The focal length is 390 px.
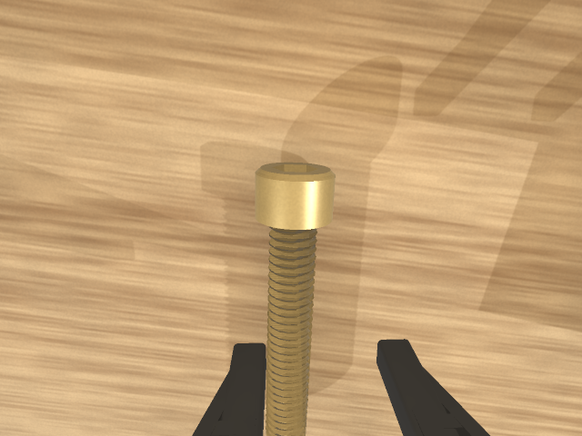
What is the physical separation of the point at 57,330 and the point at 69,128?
0.259 feet

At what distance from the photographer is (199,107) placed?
0.127 metres

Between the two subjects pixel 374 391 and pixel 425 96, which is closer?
pixel 425 96

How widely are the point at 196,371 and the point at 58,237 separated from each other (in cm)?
7.4

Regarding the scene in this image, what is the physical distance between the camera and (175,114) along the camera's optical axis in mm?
128

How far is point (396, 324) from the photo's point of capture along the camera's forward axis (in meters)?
0.151

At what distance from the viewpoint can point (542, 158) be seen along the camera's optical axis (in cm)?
13.1

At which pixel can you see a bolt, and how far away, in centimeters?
[291, 282], 12.4 centimeters

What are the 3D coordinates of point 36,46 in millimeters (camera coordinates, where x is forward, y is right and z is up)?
(122, -79, 53)

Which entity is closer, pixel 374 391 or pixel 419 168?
pixel 419 168

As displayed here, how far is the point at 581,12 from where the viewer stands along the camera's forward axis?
11.8 centimetres

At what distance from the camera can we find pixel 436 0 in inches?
4.62

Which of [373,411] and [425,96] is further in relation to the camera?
[373,411]

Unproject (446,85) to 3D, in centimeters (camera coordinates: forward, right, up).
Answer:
(12.5, 5.0, 4.2)

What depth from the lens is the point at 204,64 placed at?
0.123 m

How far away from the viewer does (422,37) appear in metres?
0.120

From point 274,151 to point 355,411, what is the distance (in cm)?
11.3

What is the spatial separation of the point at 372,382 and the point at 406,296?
41 mm
